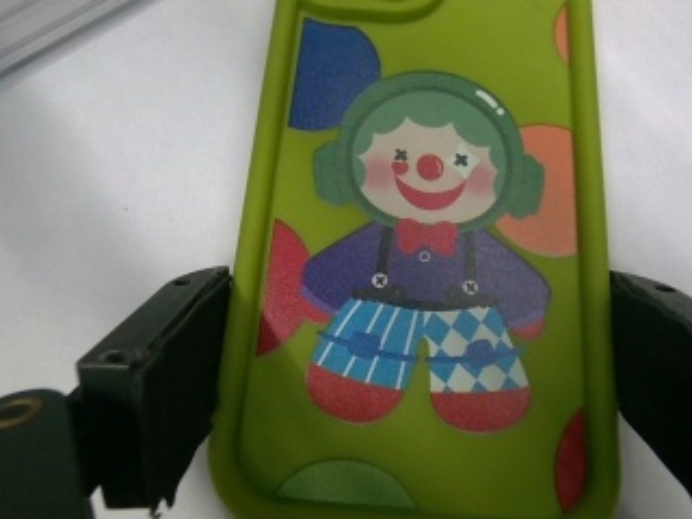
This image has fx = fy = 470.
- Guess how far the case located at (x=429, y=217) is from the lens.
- 8.7 cm
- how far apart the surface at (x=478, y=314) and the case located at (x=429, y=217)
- 2.0 cm
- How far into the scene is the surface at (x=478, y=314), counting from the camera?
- 8.1 cm
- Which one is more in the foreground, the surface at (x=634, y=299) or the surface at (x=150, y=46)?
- the surface at (x=634, y=299)
